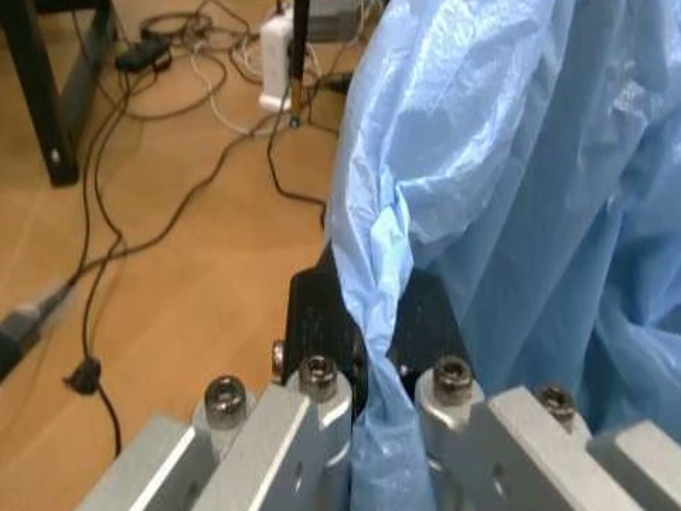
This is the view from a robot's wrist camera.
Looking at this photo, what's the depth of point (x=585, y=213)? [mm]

~148 millimetres

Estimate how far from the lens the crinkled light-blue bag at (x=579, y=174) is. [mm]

~146 millimetres

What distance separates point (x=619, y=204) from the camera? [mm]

~147 millimetres

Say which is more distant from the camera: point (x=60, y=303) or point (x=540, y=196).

Point (x=60, y=303)

